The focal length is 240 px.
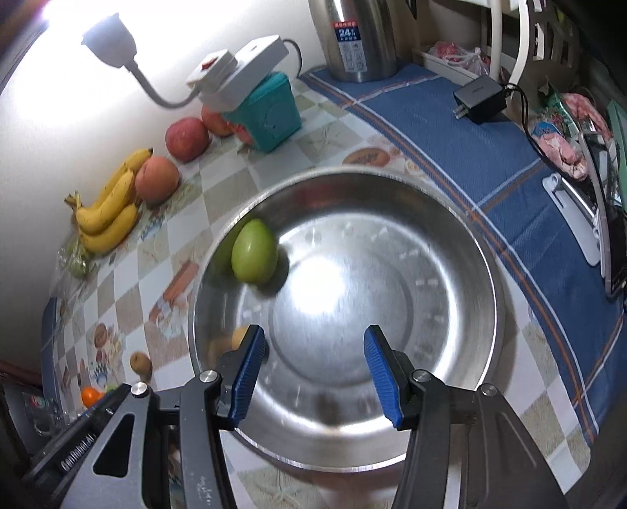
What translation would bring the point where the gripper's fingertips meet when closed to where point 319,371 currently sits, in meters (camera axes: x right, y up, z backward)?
(0.004, -0.039, -0.038)

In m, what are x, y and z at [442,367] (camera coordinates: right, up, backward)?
(0.091, -0.069, -0.140)

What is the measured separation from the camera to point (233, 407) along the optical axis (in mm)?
64

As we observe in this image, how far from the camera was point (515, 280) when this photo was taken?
14.4cm

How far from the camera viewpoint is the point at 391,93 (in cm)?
26.6

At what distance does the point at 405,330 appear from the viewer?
0.161 m

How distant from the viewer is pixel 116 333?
0.240 metres

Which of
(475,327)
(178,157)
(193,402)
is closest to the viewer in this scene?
(193,402)

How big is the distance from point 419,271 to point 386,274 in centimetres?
2.6

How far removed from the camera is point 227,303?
0.196 meters

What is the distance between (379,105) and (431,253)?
226 mm

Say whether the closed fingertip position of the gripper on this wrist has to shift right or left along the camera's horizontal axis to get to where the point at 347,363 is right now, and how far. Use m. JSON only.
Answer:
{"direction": "right", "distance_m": 0.025}

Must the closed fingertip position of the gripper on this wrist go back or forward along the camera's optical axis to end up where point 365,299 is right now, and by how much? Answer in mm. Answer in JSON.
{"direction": "forward", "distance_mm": 48}

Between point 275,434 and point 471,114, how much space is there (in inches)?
15.13

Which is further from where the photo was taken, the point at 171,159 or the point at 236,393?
the point at 171,159

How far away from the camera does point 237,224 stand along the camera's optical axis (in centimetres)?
19.8

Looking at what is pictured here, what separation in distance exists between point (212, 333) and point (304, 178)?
0.492ft

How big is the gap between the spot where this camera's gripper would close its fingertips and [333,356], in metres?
0.050

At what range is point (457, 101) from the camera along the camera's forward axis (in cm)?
20.9

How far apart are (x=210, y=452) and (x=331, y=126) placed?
12.42 inches

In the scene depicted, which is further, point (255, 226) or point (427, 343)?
point (255, 226)

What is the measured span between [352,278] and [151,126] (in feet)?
1.383

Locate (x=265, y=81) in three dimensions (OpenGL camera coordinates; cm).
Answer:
(-5.1, 20.4, -19.9)

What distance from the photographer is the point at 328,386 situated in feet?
0.528

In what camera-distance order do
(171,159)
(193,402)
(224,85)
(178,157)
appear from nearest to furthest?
1. (193,402)
2. (224,85)
3. (178,157)
4. (171,159)

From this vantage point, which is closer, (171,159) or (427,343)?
(427,343)

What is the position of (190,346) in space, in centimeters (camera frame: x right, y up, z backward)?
(-9.6, -6.1, -16.7)
